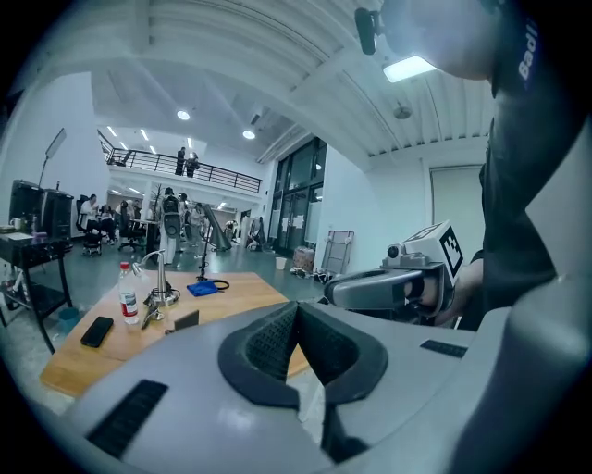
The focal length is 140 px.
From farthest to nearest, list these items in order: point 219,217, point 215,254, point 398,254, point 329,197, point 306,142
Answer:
point 219,217 > point 306,142 > point 215,254 > point 329,197 > point 398,254

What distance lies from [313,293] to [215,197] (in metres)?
5.294

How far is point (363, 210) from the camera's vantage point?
8.276 feet

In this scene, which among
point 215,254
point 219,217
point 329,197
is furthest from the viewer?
point 219,217

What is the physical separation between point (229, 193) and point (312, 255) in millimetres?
4274

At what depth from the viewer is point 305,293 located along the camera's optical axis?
2158mm

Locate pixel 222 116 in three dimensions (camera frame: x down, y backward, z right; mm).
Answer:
(-3958, -3463, -2449)

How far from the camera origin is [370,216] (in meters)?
2.393

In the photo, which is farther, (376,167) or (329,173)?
(329,173)

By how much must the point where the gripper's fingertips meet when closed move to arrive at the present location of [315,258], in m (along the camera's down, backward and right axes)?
(0.504, -3.185, 0.457)

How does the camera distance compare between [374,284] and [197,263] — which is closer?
[374,284]

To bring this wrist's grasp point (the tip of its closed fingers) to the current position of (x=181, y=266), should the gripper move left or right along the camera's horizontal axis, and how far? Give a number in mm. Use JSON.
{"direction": "left", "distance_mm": 2227}

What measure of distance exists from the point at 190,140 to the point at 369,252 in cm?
691.4

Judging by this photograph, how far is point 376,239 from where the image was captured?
2269 millimetres

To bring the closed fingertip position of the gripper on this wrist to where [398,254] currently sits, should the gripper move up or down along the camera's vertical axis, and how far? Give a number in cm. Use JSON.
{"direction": "up", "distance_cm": 2.8}

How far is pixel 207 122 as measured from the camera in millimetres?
3583

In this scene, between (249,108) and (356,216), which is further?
(249,108)

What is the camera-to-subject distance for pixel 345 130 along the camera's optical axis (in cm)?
180.4

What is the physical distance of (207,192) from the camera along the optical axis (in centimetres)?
482.6

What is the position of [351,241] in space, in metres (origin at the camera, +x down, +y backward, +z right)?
(0.111, -2.636, 1.071)

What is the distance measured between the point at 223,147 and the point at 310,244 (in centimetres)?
528.7

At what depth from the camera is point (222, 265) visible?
286.2 cm

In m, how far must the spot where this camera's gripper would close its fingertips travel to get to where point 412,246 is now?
0.158

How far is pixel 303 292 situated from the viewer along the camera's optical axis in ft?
7.311

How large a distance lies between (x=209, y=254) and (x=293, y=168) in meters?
4.166

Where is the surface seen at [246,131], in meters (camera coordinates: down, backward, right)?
(-3.774, -4.244, -1.816)

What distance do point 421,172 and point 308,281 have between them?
2838mm
